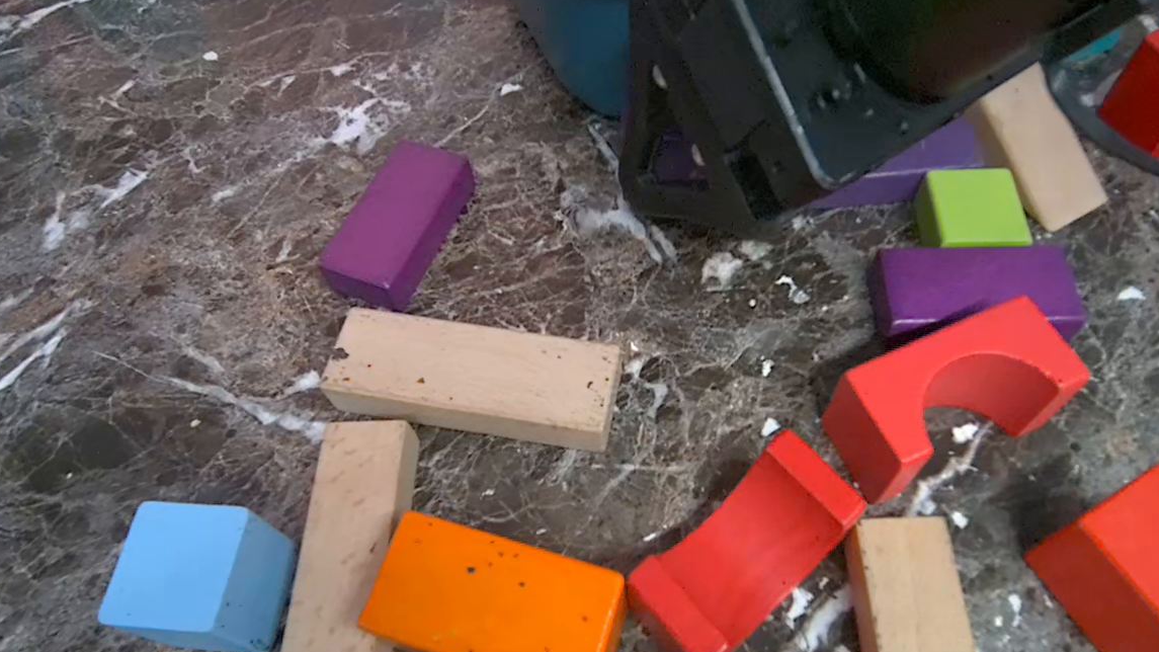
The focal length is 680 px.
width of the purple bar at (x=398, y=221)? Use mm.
32 millimeters
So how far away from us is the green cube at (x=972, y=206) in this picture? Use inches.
9.0 inches
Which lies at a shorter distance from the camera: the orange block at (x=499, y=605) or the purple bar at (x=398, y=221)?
The orange block
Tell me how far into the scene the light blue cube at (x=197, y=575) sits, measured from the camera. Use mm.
167 millimeters
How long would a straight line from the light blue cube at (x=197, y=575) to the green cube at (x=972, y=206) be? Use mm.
251 millimeters
